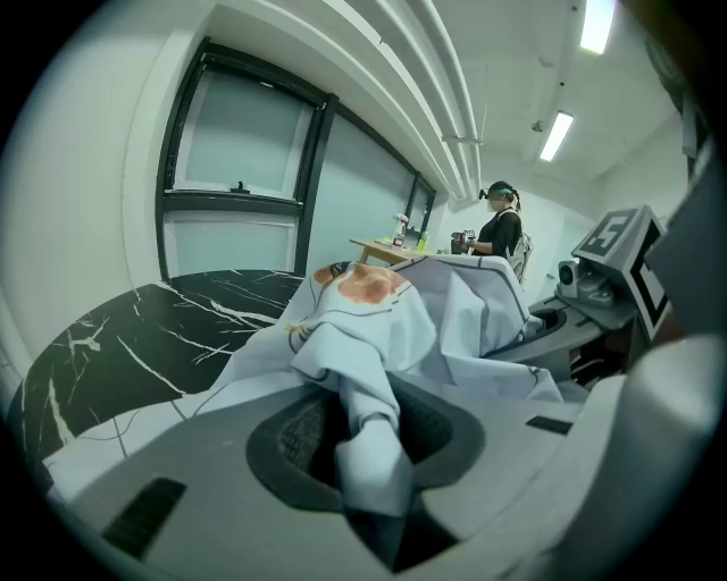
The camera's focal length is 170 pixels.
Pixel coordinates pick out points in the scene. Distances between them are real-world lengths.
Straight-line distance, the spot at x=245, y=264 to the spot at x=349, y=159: 46.4 in.
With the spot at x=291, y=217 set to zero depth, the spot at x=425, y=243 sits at 22.3 in.
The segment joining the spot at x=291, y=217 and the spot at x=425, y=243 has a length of 50.9 in.
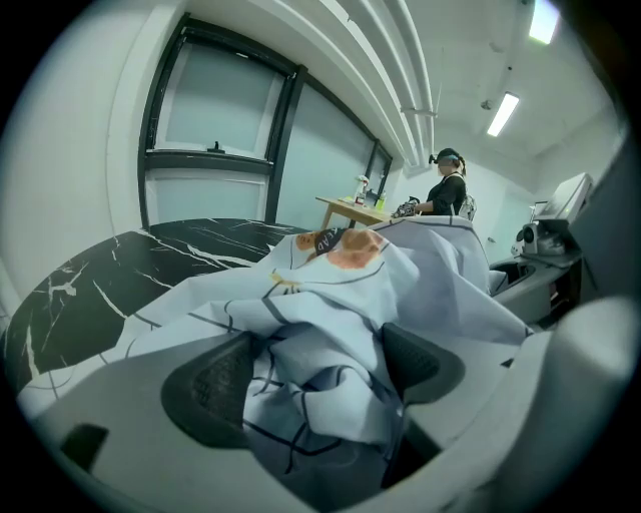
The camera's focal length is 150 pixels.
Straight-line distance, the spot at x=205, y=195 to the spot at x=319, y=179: 44.1 in.
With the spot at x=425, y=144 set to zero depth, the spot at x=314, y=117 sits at -32.8 in.
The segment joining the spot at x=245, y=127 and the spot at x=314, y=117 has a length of 26.1 in.
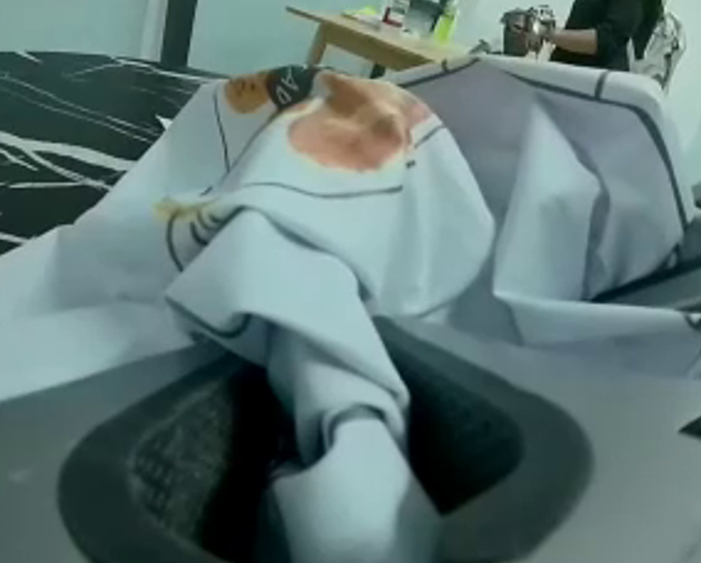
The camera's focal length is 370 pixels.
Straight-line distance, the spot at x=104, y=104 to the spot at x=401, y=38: 38.3 in.
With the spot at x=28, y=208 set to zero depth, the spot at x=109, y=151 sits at 2.2 in.
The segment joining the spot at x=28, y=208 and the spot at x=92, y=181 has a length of 1.8 in.
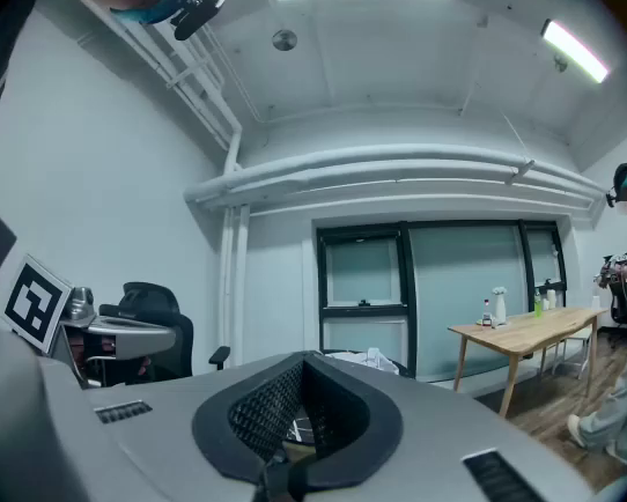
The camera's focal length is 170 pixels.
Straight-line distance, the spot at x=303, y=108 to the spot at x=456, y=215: 82.2 in.
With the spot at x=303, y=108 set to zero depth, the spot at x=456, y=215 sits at -12.3 in.
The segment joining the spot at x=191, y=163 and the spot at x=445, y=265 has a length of 111.0 in.
